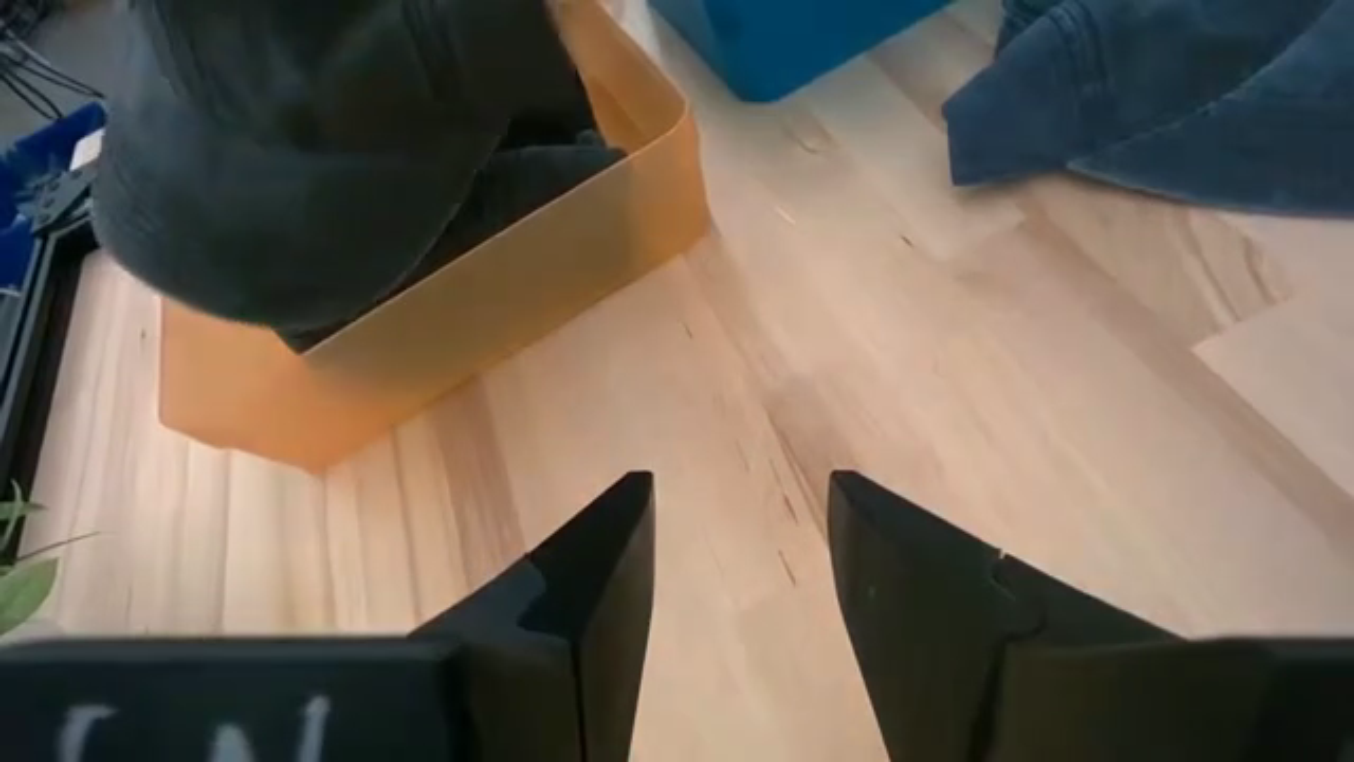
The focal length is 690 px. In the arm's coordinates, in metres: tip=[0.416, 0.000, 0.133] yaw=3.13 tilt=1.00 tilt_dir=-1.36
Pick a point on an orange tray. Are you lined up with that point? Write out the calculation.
Orange tray: pixel (284, 405)
Where the gripper would land if lowered vertically: (860, 684)
Offset right in the image ~ -0.212 m
Offset up in the image ~ 0.111 m
Image right, in the arm's axes = (cos(yaw), sin(yaw)) = (cos(3.13), sin(3.13)) = (-1.000, 0.012)
Image up, in the arm's axes = (-sin(yaw), cos(yaw)) = (-0.012, -1.000)
Move = offset right * image right + offset up * image up = -0.212 * (-1.000, 0.012) + 0.111 * (-0.012, -1.000) = (0.211, -0.114) m
Goal = tip + move = (0.416, 0.000) + (0.211, -0.114) = (0.627, -0.114) m
Length of the move = sqrt(0.211**2 + (-0.114)**2) = 0.240 m
Lined up (within 0.02 m)? 0.240 >= 0.02, so no
